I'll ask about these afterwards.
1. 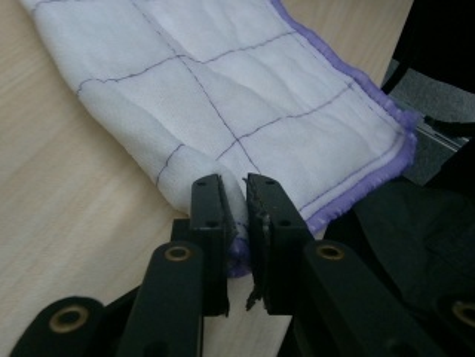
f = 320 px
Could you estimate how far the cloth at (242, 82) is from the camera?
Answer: Around 6.3 in
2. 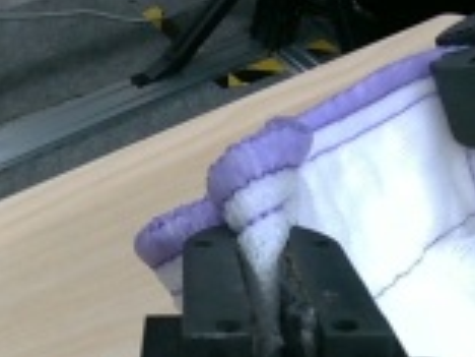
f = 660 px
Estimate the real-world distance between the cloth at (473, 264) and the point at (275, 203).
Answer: Around 3.0 in
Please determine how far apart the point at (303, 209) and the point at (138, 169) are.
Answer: Around 10.6 in
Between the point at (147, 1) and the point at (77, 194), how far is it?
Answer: Around 51.4 in
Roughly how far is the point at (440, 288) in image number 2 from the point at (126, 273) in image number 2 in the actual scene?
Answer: Around 8.1 in
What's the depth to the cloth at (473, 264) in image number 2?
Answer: Around 6.3 in
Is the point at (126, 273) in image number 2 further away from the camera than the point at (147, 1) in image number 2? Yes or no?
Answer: No
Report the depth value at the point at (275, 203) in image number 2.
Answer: Around 4.2 in
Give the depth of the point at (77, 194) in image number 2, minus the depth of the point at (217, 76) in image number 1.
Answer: 8.3 in
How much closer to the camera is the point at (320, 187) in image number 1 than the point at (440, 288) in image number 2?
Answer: 0.8 in
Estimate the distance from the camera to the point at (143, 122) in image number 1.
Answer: Around 4.0 in
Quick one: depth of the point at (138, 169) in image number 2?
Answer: Around 15.1 in
